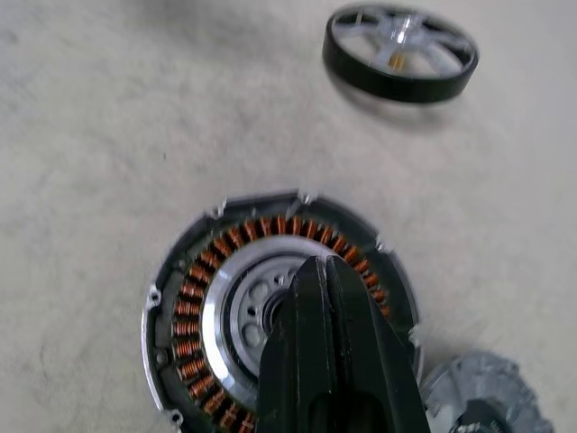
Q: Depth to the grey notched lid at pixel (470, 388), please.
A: It's about 117mm away.
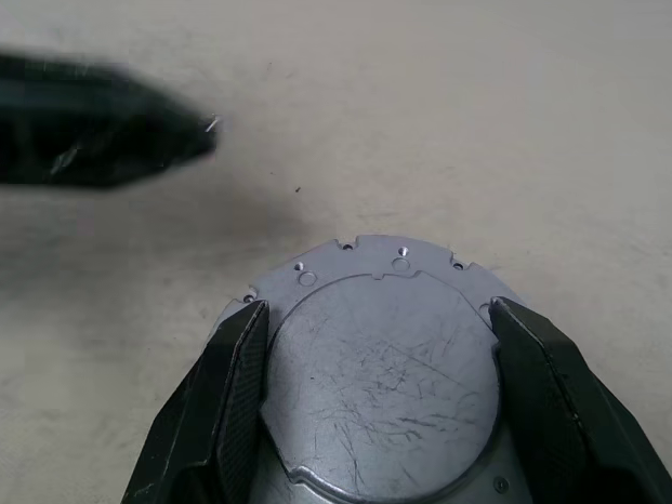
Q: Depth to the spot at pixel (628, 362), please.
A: It's about 123mm away.
